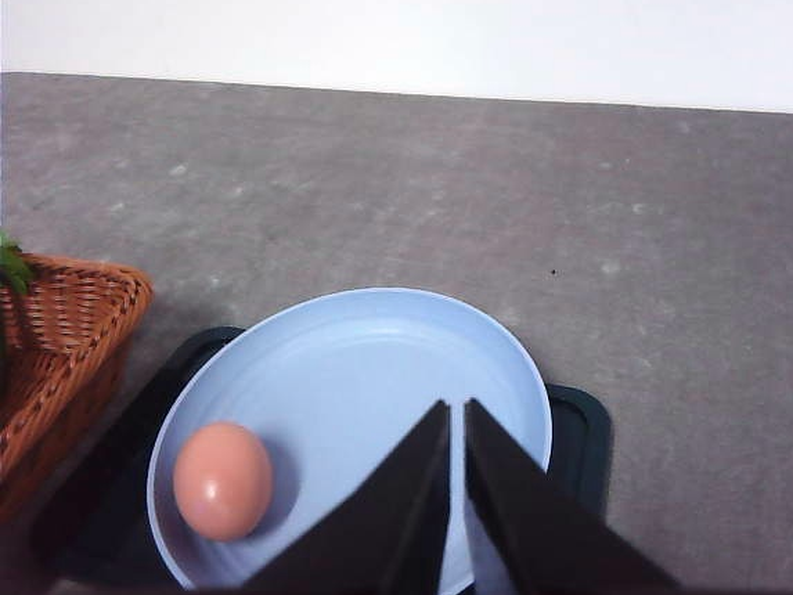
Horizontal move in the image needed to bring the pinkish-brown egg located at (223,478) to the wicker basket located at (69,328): left.
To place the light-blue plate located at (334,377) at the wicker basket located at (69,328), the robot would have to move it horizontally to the left in the image.
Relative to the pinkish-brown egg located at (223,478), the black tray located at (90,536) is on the left in the image.
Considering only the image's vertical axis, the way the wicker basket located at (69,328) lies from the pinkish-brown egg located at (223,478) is up.
